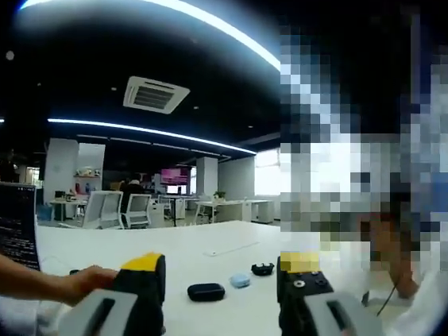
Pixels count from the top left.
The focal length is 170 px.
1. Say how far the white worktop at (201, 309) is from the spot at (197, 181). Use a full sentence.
The distance separating the white worktop at (201, 309) and the spot at (197, 181) is roughly 5.82 m.
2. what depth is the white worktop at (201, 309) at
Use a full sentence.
The image puts the white worktop at (201, 309) at a depth of 0.27 m.
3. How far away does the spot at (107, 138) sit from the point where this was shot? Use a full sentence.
The estimated depth of the spot at (107, 138) from the camera is 4.11 m.
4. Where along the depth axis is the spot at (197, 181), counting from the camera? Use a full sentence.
Judging by eye, the spot at (197, 181) is 6.02 m from the camera.
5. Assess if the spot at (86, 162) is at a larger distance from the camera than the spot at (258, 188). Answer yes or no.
no
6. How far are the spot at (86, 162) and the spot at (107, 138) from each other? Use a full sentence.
A straight line from the spot at (86, 162) to the spot at (107, 138) would be 1.54 m long.
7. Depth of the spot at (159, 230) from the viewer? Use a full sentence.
The distance from the camera to the spot at (159, 230) is 1.01 m.
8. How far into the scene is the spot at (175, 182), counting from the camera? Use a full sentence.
Seen from the camera, the spot at (175, 182) lies at a depth of 3.36 m.
